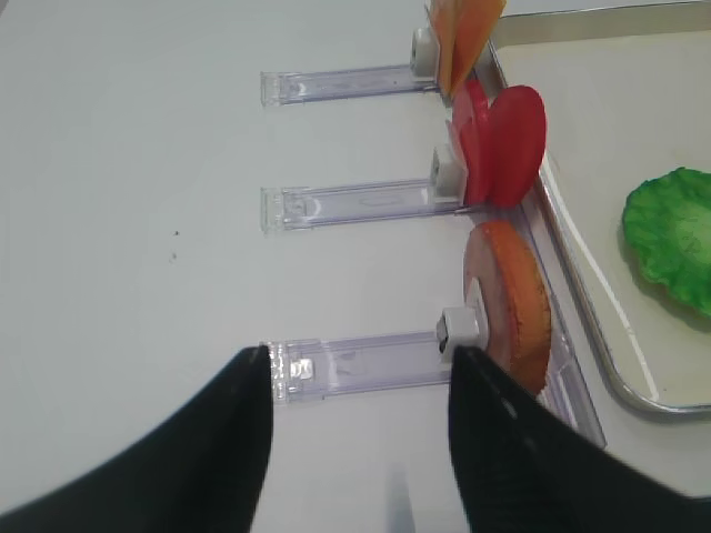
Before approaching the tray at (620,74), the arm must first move 0.225 meters right and 0.032 meters up.
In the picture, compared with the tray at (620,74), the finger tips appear lower.
